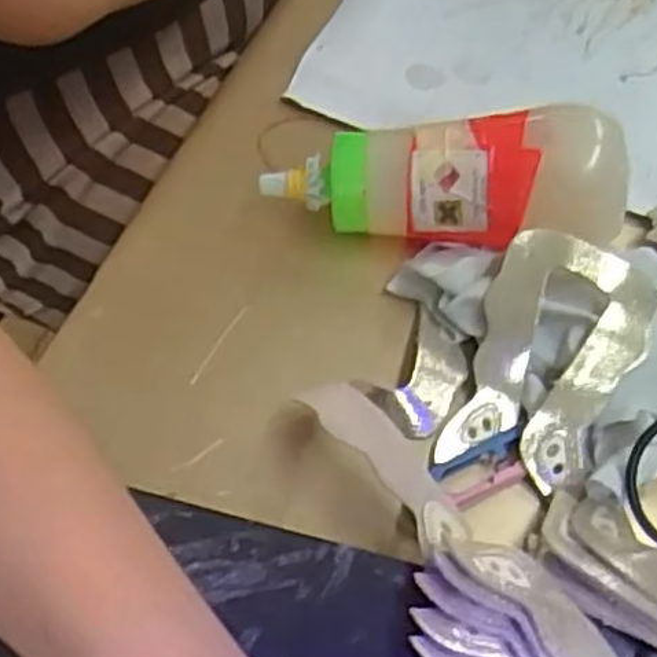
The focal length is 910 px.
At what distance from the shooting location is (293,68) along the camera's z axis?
47.8 centimetres

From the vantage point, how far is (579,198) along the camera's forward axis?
1.277 ft

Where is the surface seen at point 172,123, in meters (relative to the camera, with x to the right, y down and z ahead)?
(-0.092, -0.121, 0.537)

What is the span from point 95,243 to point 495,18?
0.874 ft

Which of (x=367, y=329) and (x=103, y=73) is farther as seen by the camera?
(x=103, y=73)

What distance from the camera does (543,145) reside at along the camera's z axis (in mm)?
378

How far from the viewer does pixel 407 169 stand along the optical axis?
15.18 inches

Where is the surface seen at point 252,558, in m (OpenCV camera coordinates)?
(-0.025, 0.077, 0.310)

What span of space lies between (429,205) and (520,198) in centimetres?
3.9

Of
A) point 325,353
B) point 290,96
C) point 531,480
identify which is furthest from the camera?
point 290,96

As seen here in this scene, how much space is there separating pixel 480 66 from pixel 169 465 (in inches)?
10.85

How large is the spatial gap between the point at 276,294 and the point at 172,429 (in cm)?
7.5

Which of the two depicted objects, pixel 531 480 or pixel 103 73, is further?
pixel 103 73

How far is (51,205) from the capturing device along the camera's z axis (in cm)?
52.8

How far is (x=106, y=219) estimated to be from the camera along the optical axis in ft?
1.752

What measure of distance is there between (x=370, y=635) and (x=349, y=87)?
10.99 inches

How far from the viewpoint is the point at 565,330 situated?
0.365 meters

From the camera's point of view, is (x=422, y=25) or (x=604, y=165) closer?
(x=604, y=165)

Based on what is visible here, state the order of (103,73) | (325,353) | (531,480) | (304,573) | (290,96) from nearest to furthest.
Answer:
(304,573)
(531,480)
(325,353)
(290,96)
(103,73)

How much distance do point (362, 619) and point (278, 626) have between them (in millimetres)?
27

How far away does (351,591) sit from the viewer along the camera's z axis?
303 mm

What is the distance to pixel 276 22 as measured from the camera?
0.500 meters

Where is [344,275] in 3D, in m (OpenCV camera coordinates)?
(0.007, -0.024, 0.404)
